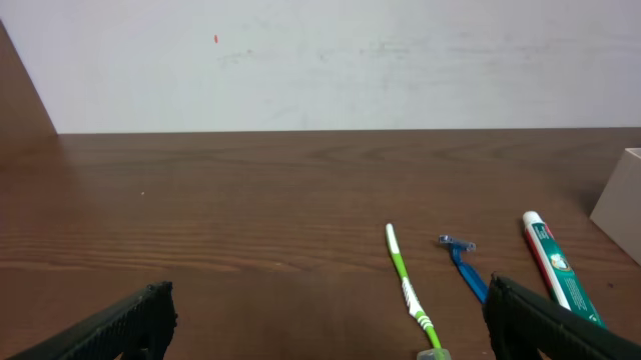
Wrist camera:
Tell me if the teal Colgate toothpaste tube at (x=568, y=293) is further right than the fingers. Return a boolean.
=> true
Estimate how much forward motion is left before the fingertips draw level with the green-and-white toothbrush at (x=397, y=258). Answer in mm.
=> 183
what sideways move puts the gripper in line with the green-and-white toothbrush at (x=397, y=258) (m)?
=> 0.074 right
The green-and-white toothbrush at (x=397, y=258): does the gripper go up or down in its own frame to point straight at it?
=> down
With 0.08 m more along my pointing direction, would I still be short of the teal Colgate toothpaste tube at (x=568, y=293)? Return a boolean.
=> true
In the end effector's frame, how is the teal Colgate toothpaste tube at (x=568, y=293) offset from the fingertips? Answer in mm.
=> 208 right, then 133 down, then 132 forward
